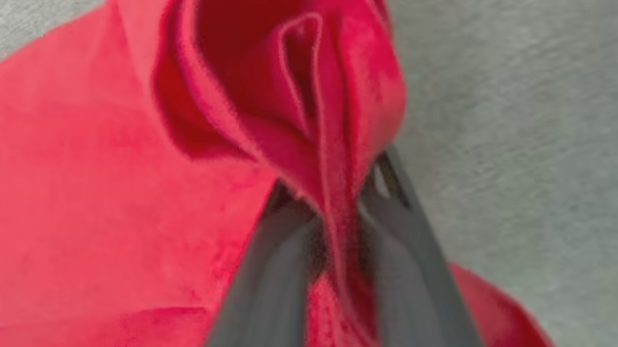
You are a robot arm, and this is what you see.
Prompt: Estimate the distance that separates point (x=471, y=248) and the garment at (x=41, y=172). Give it in inches.
Response: 5.9

Prompt: Depth to the garment at (x=41, y=172), please. Give it in inches.
Response: 7.3

Prompt: What's the range from the camera to point (x=471, y=55) in inches?
Response: 5.5

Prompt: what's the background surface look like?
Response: plain grey, slightly mottled

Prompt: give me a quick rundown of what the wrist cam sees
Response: A pair of dark gripper fingers comes in from the bottom edge, with a bunched-up ridge of red fabric between them. The rest of the red fabric spreads out to the left, with a bit more at the lower right. A plain grey surface shows behind it, and the fingers are blurry.

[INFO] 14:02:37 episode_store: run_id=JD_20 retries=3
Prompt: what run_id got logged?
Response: The logged run_id is JD_20.

Prompt: Point (x=533, y=190) — depth in inches?
Response: 5.6

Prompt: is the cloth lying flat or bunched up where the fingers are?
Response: It's bunched up into folds there.

